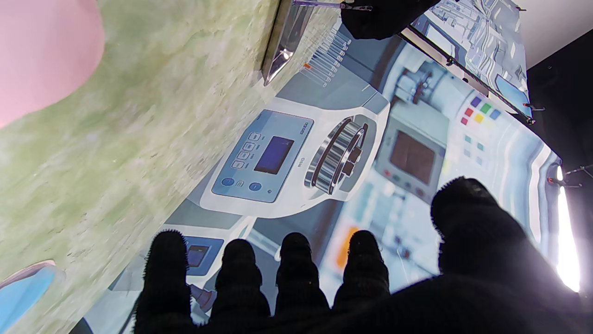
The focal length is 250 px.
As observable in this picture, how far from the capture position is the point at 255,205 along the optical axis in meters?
0.648

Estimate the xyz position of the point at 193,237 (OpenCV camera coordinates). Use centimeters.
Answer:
(-23.3, 16.0, 58.0)

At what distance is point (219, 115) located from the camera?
15.77 inches

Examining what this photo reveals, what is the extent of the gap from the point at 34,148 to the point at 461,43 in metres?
1.984

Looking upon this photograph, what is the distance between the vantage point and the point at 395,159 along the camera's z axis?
86.7 cm

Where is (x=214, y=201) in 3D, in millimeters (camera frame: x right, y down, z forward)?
(-199, 84, 628)

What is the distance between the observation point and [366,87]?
100.3 centimetres

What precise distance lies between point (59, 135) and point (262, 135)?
605 millimetres

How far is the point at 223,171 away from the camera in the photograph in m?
0.668

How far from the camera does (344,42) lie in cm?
108.9

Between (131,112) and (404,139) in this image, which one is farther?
(404,139)

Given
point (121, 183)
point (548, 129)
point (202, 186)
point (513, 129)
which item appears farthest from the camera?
point (548, 129)

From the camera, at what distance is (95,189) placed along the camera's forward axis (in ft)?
0.729

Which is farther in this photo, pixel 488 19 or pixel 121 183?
pixel 488 19

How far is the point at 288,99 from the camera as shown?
844 mm

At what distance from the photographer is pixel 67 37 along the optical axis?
0.114 metres

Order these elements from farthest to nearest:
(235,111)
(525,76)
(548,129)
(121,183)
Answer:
(548,129), (525,76), (235,111), (121,183)

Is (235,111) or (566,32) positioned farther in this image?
(566,32)

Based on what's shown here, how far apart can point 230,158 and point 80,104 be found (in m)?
0.539

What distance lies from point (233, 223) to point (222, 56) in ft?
1.401

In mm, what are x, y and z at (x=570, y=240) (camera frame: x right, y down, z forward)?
(1110, 293, 993)

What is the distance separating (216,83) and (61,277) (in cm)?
27.3

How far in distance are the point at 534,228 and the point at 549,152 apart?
43.6 centimetres
